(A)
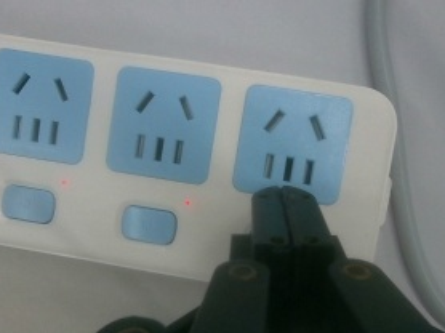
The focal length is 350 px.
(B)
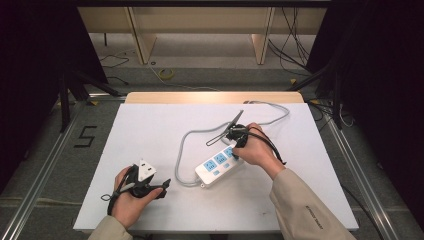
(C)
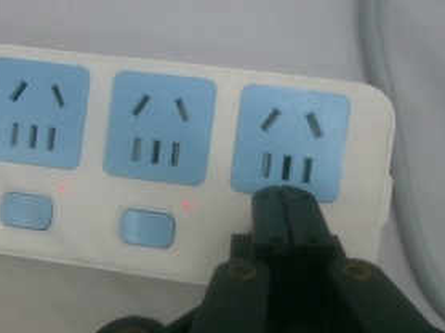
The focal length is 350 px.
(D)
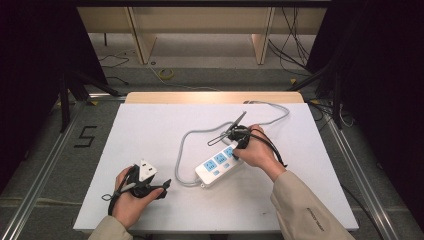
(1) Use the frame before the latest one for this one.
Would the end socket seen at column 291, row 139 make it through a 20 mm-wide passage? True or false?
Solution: False
